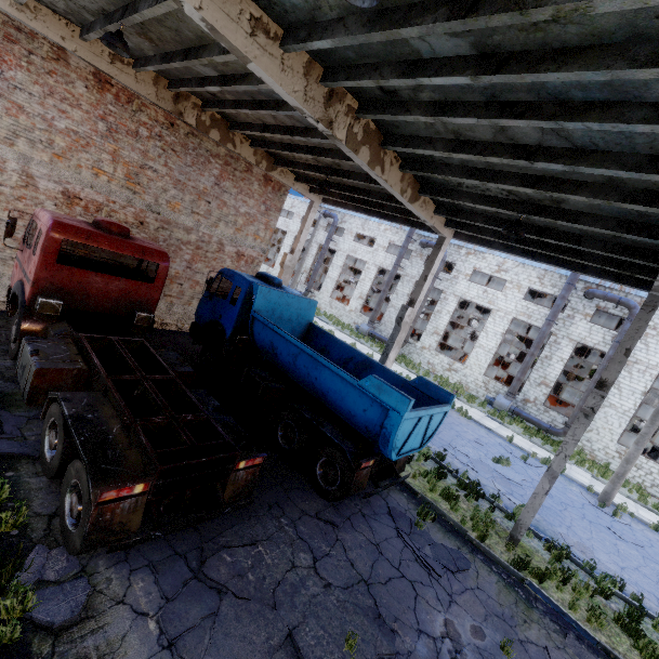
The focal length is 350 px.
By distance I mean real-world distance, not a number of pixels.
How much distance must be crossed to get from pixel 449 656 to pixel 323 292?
35.1m

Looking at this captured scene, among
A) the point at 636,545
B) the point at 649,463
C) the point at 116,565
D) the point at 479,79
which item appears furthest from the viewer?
the point at 649,463

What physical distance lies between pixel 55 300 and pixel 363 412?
763cm

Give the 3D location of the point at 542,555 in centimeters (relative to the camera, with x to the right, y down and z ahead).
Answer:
(603, 639, 987)

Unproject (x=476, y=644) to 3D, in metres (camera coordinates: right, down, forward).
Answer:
(2.63, 5.63, 6.26)

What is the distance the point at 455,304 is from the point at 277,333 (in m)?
23.7

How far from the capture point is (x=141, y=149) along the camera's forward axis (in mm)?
11406

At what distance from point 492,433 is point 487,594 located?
13.6 m

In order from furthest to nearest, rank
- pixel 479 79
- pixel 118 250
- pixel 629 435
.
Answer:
pixel 629 435, pixel 118 250, pixel 479 79

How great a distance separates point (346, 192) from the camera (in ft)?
43.2

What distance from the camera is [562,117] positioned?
484cm

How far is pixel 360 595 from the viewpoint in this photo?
6.24 meters

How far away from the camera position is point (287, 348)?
31.8ft

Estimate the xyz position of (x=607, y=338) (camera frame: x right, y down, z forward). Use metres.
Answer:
(18.74, 0.57, 23.42)

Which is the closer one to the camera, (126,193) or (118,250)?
(118,250)

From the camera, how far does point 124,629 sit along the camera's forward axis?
4.39m

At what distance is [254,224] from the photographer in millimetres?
15523

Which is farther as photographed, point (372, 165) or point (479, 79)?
point (372, 165)

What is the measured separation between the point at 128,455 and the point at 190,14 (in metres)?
6.38

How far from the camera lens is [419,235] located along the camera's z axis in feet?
108

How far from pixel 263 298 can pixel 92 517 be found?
7.25 m

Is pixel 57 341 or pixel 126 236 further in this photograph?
pixel 126 236

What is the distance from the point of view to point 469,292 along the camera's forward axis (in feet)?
96.4
